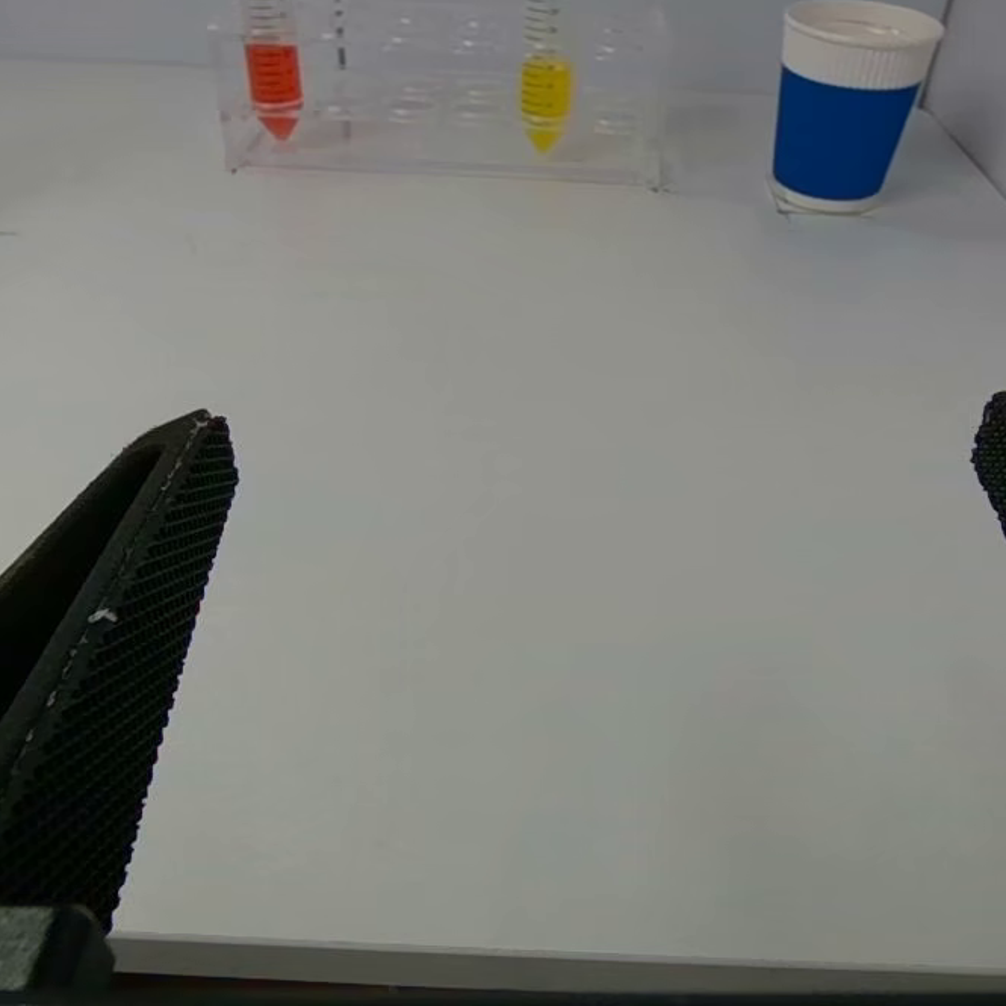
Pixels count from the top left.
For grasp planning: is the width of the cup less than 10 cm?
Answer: yep
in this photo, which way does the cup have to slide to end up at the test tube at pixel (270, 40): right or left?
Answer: left
